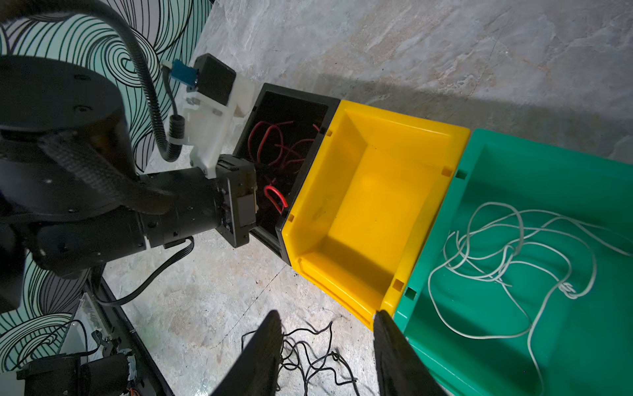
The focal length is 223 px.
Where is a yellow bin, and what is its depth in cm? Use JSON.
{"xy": [394, 178], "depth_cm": 26.0}
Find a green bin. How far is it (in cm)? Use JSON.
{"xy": [548, 164], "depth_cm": 14.2}
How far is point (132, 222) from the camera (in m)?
0.16
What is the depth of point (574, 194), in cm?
15.4
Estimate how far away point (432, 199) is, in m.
0.17
